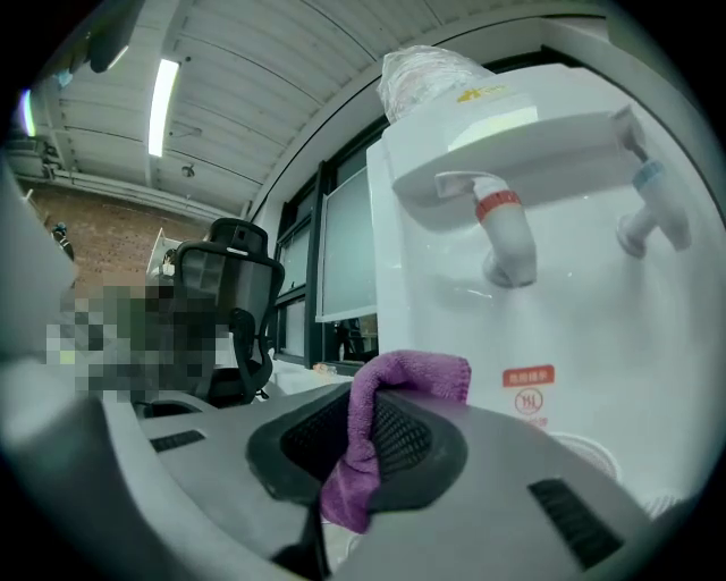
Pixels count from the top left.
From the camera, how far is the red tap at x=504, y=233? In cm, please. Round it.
The red tap at x=504, y=233 sits about 6 cm away.
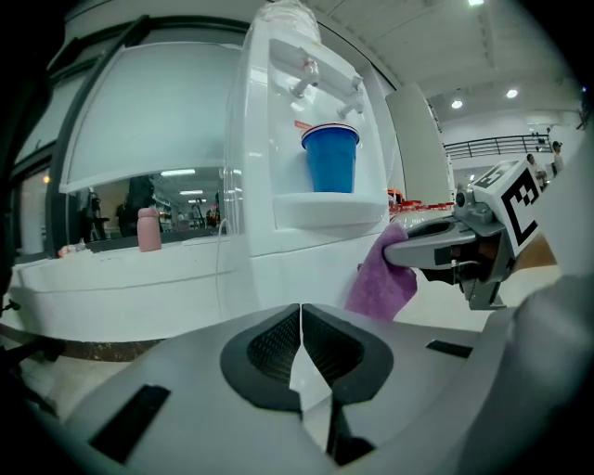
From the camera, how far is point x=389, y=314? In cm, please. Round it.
Point x=389, y=314 sits about 15 cm away.
